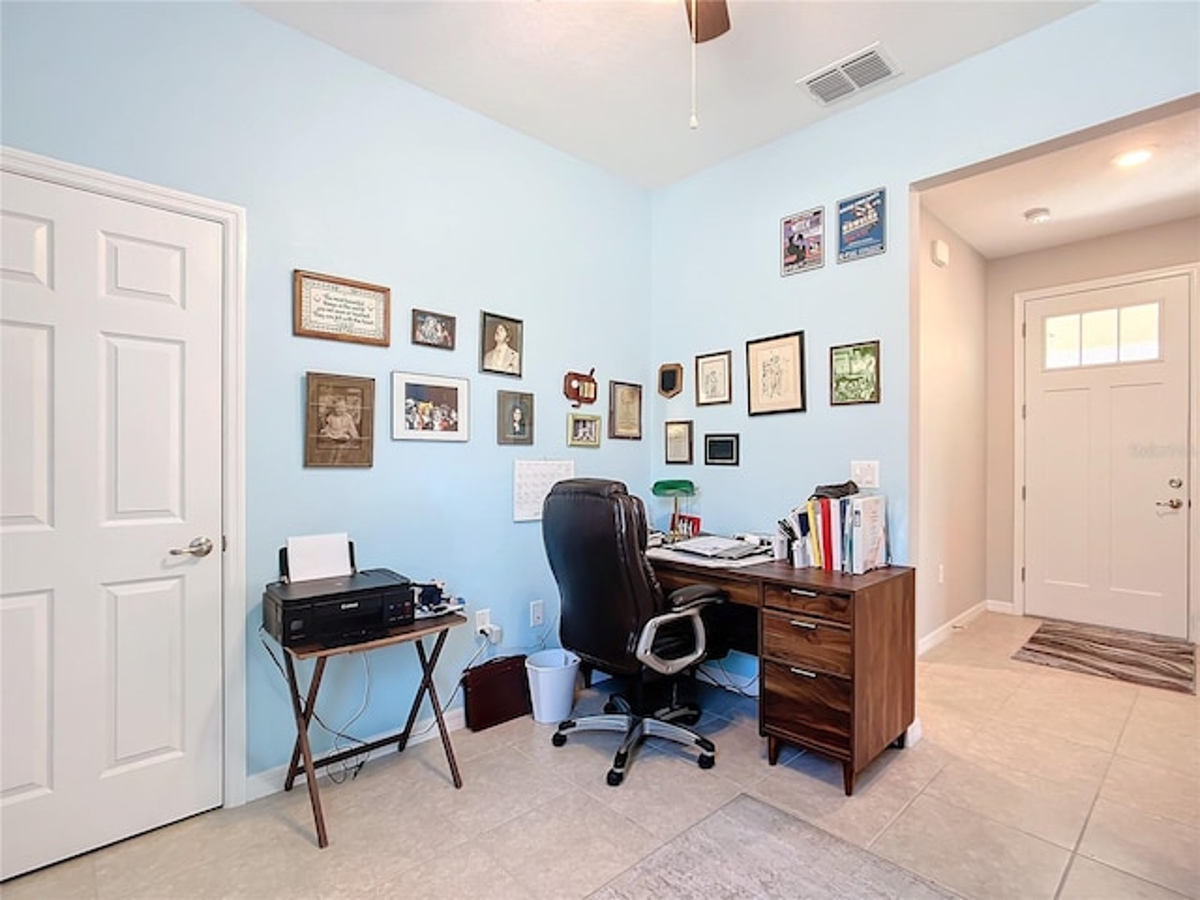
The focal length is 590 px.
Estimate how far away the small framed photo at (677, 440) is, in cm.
347.5
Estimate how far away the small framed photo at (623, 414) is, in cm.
346.5
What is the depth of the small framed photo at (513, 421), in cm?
292.4
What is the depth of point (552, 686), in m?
2.73
